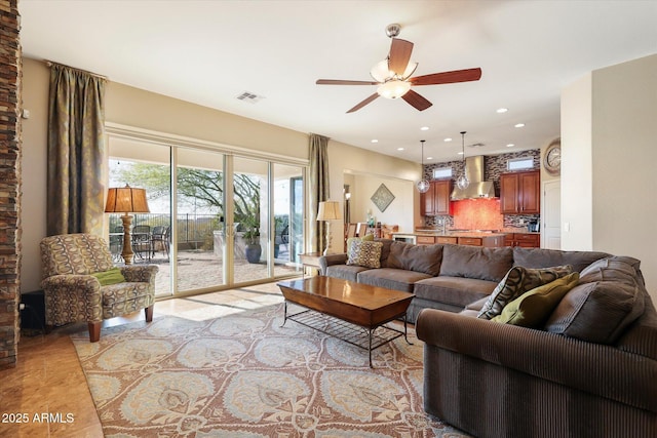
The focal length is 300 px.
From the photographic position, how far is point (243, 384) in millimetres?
2150

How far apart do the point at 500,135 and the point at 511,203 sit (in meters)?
2.22

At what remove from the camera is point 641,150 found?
10.7 ft

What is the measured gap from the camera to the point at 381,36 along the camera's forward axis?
2.83m

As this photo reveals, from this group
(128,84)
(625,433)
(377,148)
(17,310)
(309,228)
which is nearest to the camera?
(625,433)

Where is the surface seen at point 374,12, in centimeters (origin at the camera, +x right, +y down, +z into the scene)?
(38, -173, 250)

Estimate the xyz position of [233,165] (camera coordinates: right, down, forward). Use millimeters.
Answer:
(-1625, -913, 5113)

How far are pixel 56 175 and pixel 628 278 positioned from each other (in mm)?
5092

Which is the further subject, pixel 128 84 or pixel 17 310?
pixel 128 84

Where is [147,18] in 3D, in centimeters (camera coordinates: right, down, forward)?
(-158, -175, 261)

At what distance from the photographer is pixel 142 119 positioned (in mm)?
4078

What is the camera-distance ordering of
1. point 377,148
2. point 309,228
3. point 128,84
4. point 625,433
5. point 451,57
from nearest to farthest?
1. point 625,433
2. point 451,57
3. point 128,84
4. point 309,228
5. point 377,148

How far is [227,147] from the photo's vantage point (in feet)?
16.2

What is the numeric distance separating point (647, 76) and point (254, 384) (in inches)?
193

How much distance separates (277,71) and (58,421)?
354 centimetres

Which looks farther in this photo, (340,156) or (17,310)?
(340,156)

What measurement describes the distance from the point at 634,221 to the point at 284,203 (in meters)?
5.05

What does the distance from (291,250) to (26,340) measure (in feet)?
12.9

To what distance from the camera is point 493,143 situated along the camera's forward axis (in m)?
6.98

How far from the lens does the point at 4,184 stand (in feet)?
7.55

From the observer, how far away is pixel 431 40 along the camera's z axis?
2895mm

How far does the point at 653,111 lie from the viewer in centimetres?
319

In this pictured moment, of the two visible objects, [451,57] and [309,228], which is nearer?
[451,57]
